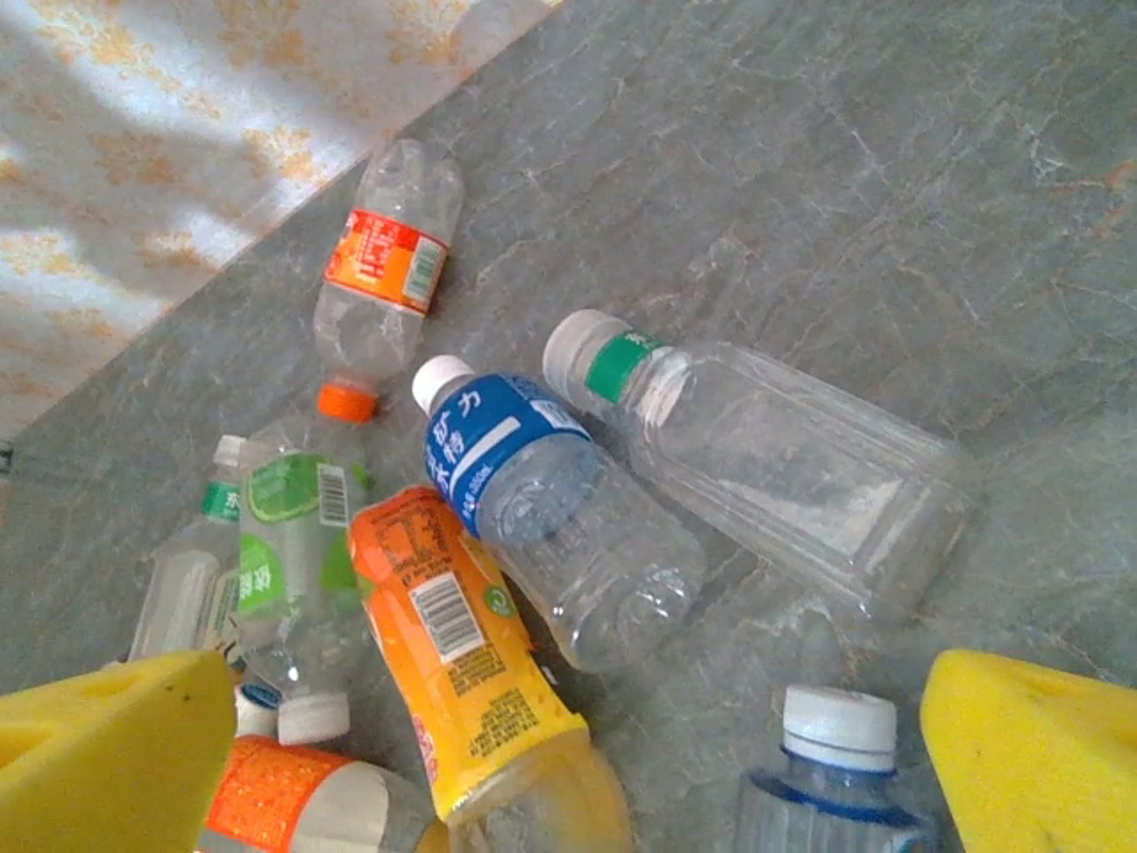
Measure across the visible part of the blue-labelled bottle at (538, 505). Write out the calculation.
Actual size: about 5.7 cm
Edges: (488, 544), (606, 453)
Apparent size = sqrt((606 - 488)^2 + (544 - 453)^2) = 149 px
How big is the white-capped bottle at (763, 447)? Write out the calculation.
Actual size: about 16.3 cm
Edges: (555, 331), (948, 550)
Apparent size = sqrt((948 - 555)^2 + (550 - 331)^2) = 450 px
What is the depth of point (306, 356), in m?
0.467
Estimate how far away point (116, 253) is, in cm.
54.4
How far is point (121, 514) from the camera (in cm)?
55.5
